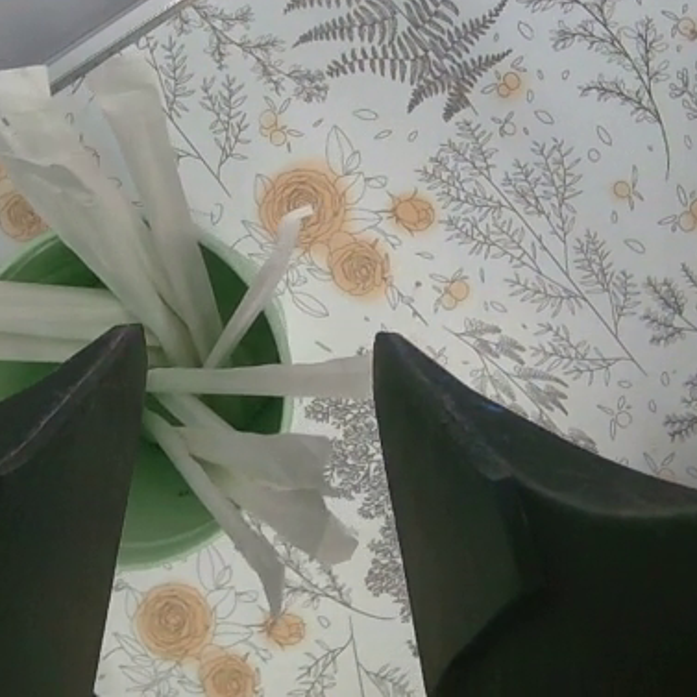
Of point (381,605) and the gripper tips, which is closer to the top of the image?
the gripper tips
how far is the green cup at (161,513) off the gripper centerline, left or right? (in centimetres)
3.3 left
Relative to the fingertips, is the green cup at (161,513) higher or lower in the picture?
lower
